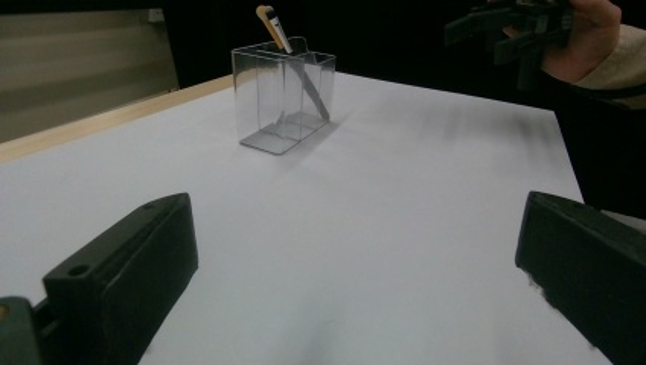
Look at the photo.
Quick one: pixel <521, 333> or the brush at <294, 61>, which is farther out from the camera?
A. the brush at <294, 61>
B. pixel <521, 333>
A.

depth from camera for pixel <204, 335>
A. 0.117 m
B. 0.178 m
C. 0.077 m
B.

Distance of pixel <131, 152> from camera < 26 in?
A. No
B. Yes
B.

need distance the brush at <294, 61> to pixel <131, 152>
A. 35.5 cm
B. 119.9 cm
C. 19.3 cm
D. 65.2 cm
C.

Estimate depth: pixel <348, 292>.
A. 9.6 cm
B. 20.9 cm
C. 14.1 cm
B.

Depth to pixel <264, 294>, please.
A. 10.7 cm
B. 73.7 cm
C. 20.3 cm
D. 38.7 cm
C.

